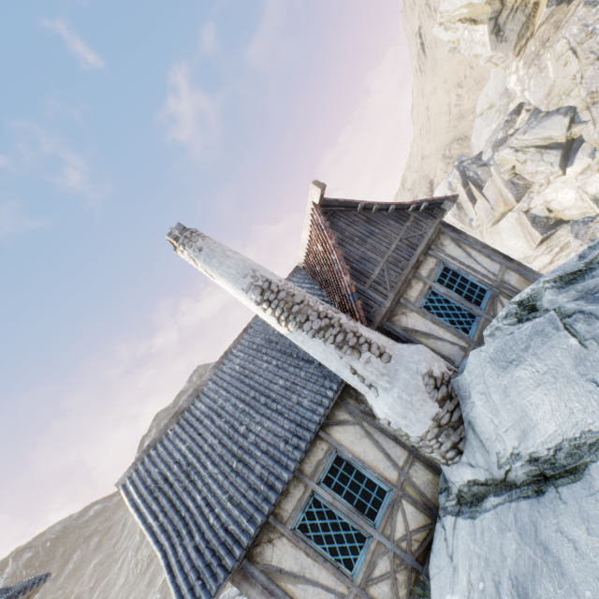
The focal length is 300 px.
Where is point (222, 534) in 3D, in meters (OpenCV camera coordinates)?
(-1.33, 4.06, 5.17)

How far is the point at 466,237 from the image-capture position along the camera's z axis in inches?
318

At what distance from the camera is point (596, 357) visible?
11.3ft

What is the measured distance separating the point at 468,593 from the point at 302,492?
279 cm

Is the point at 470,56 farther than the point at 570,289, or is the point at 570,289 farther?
the point at 470,56

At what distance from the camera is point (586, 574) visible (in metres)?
2.95

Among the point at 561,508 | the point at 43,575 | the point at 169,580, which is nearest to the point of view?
the point at 561,508

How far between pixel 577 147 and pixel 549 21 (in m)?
10.7

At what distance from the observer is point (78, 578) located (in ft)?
201

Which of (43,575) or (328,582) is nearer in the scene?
(328,582)

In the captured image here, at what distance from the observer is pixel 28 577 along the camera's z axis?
66.1 metres

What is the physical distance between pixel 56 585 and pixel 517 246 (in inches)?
3984

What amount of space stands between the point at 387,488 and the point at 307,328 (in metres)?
3.49

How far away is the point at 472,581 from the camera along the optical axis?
13.1ft

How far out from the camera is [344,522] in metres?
5.55

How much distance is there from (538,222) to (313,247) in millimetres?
25233

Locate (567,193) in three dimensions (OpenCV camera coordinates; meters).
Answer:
(20.17, -7.99, 22.53)

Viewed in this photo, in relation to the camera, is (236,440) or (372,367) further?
(236,440)

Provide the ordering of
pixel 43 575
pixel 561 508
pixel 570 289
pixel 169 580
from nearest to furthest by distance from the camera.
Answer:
1. pixel 561 508
2. pixel 570 289
3. pixel 169 580
4. pixel 43 575

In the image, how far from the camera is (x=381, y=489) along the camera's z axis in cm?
585

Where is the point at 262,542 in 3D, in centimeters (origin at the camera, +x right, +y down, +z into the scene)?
(-66, 430, 531)

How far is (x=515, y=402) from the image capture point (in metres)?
4.21

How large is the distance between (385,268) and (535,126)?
26711mm
